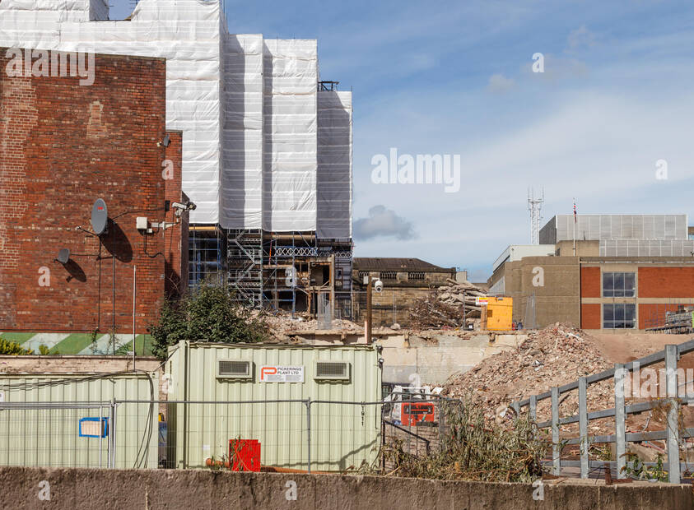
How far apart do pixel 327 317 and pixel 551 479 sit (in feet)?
131

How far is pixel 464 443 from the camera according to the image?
927 centimetres

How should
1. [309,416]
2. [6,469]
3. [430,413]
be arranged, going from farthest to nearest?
[430,413] → [309,416] → [6,469]

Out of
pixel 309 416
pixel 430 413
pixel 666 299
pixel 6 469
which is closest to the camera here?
pixel 6 469

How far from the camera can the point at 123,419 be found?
1554 centimetres

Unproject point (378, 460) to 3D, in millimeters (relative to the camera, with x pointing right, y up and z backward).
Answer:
(356, -2300, -11517)

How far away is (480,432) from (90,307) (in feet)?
78.5

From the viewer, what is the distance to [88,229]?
103 feet

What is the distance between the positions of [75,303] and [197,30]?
3315cm

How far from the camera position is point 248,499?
646cm

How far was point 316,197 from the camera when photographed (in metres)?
68.1

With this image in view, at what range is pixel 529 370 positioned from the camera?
129 ft

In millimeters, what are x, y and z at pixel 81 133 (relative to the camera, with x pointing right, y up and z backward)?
(-8090, 3715, -31483)

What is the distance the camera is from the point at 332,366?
57.5 feet

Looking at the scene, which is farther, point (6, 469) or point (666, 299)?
point (666, 299)

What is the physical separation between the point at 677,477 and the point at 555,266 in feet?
230

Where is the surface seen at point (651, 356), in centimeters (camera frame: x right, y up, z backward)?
(275, -92, -906)

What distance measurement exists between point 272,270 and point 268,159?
285 inches

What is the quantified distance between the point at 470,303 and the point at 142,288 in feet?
111

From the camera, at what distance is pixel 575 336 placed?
142ft

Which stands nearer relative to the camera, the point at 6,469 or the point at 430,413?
the point at 6,469

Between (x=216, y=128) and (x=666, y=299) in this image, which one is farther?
(x=666, y=299)

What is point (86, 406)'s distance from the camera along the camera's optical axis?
33.6 ft
